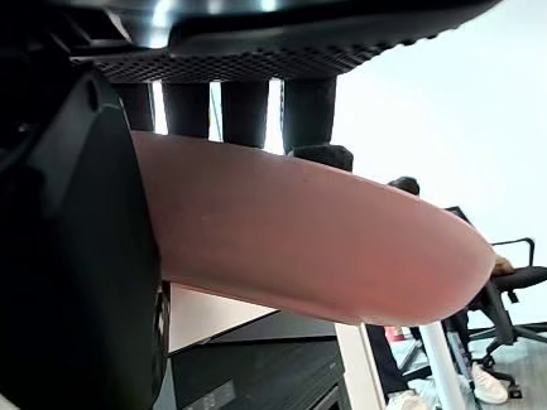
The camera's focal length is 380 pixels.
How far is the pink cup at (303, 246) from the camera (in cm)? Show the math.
Real size: about 3.4 cm
Edges: (289, 310), (322, 165)
Size in pixels = sqrt((322 - 289)^2 + (310 - 165)^2) = 149 px
Distance from the camera = focal length * real size / size in pixels = 380 * 3.4 / 149 = 8.7 cm
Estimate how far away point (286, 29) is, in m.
0.063
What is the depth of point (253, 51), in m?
0.071
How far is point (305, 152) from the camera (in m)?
0.109
